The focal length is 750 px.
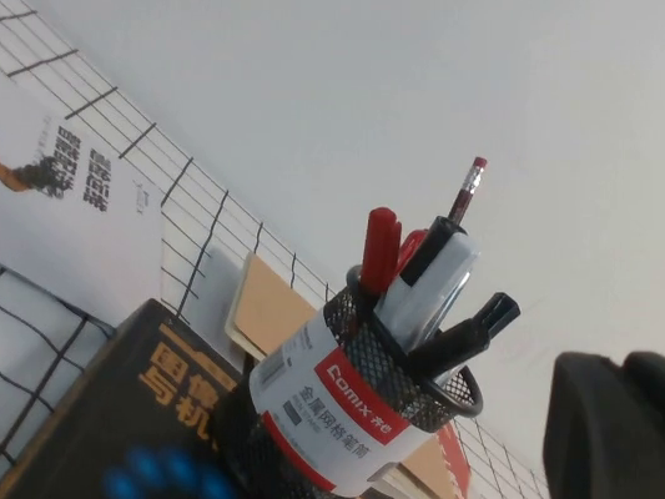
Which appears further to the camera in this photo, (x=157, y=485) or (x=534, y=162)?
(x=534, y=162)

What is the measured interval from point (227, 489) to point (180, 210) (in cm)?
32.4

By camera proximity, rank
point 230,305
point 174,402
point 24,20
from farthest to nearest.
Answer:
point 24,20 → point 230,305 → point 174,402

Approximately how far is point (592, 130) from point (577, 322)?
0.205 m

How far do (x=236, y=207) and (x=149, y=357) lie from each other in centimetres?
39.5

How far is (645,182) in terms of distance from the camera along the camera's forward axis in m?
0.737

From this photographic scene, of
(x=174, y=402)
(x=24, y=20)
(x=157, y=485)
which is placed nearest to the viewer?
(x=157, y=485)

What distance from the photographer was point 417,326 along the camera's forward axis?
0.318 meters

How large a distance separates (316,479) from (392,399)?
0.169 feet

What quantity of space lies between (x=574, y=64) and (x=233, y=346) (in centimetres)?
41.6

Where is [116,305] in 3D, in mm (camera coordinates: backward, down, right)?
(-424, 31, -121)

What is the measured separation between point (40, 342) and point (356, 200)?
0.436 m

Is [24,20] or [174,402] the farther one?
[24,20]

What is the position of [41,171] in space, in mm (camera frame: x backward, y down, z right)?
(-470, -48, -180)

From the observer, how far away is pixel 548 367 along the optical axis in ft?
2.685

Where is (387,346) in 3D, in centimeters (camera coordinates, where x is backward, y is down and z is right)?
(-31.8, 4.1, 2.3)

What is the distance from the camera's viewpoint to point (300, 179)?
0.740 meters

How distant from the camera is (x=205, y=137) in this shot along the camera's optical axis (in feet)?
2.384

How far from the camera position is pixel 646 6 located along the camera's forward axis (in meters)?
0.674

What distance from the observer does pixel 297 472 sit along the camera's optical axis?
0.333 meters

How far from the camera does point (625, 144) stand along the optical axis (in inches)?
28.42

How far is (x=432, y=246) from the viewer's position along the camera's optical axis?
0.311 meters

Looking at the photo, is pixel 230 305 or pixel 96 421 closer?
pixel 96 421
